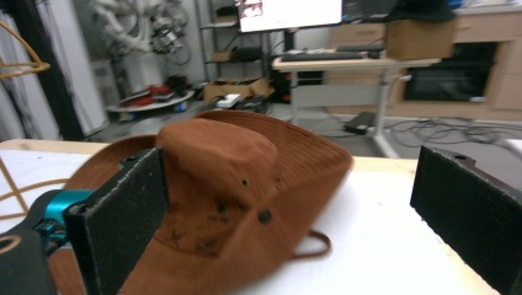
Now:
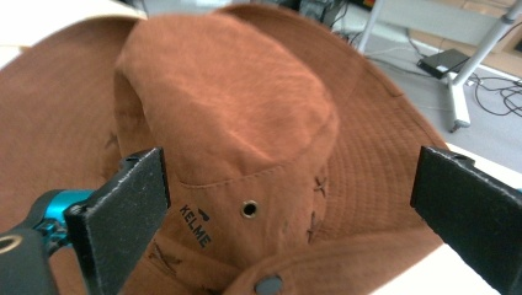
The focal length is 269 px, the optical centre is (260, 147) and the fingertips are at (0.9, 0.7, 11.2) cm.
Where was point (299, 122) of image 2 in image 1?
[255, 147]
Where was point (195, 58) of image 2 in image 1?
[193, 136]
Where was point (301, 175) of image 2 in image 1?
[263, 166]
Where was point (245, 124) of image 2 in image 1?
[230, 152]
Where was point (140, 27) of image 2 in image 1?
[165, 128]
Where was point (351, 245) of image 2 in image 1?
[297, 187]
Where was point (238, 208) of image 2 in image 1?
[239, 183]
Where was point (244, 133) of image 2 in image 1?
[231, 154]
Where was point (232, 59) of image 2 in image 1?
[211, 134]
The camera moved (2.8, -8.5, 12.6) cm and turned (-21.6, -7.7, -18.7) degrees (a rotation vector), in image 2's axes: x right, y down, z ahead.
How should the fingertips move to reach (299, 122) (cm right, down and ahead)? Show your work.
Match in image 1: (255, 147)
Lens distortion: small
Without the rotation = (255, 147) rotated by (21.6, 7.7, 18.7) degrees = (310, 46)
Parallax in y = 46 - 122 = -76 px
Pixels from centre = 46 - 147 = -101 px
Depth = (focal length · move down - pixels from centre · move ahead) / parallax = (269 · (-8.5) - (-101) · 12.6) / (-76) = (-2286.5 - (-1272.6)) / (-76) = -1013.9 / (-76) = 13.3 cm
Right of the camera = (x - centre x) · depth / focal length = (299 - 260) · 13.3 / 269 = 1.9 cm
Down from the camera = (y - centre y) · depth / focal length = (122 - 147) · 13.3 / 269 = -1.2 cm
Offset = (right, down, depth) - fingertips = (1.9, -1.2, 13.3) - (0.9, 0.7, 11.2) = (1.0, -1.9, 2.1) cm
Between the fingers? no
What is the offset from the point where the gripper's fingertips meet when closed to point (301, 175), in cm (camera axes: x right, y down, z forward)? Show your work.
Match in image 1: (263, 166)
Lens distortion: small
Without the rotation = (263, 166) rotated by (21.6, 7.7, 18.7) degrees = (311, 69)
Parallax in y = 69 - 175 = -106 px
Pixels from centre = 69 - 147 = -78 px
Depth = (focal length · move down - pixels from centre · move ahead) / parallax = (269 · (-8.5) - (-78) · 12.6) / (-106) = (-2286.5 - (-982.8)) / (-106) = -1303.7 / (-106) = 12.3 cm
Right of the camera = (x - centre x) · depth / focal length = (301 - 260) · 12.3 / 269 = 1.9 cm
Down from the camera = (y - centre y) · depth / focal length = (175 - 147) · 12.3 / 269 = 1.3 cm
Offset = (right, down, depth) - fingertips = (1.9, 1.3, 12.3) - (0.9, 0.7, 11.2) = (1.0, 0.6, 1.1) cm
Between the fingers? maybe
